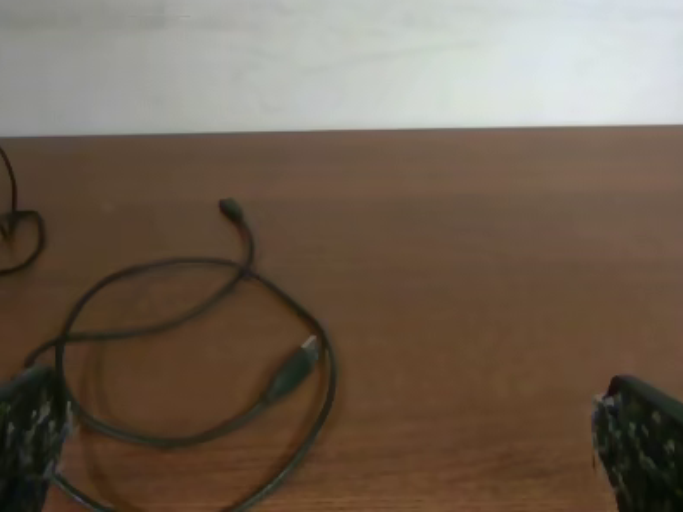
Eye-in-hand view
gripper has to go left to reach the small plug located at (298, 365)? Yes
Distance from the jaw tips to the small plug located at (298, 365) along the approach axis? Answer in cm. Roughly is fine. About 18cm
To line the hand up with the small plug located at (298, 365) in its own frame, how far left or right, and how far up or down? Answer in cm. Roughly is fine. Left: 3cm, then down: 16cm
